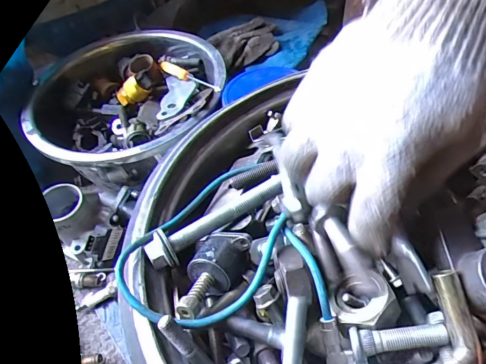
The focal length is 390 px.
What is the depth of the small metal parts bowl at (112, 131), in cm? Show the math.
Edges: (58, 162), (188, 33)
Real span: about 24.6 cm
Span in pixels = sqrt((188 - 58)^2 + (162 - 33)^2) = 183 px
Distance = focal length * real span / span in pixels = 390 * 24.6 / 183 = 52.4 cm
